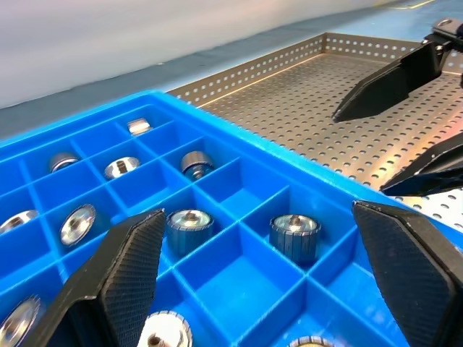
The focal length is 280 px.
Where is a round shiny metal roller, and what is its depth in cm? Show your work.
Position in the image: (294, 233)
Opposite edges: (269, 237), (318, 240)
Span in pixels = √((318 - 269)² + (240 - 237)²) = 49 px
Physical span ≈ 3.2 cm
Depth = focal length · physical span / span in pixels = 280 · 3.2 / 49 = 18.3 cm
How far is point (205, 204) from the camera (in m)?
0.22
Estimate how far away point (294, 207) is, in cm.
21.3
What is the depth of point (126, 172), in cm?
26.0
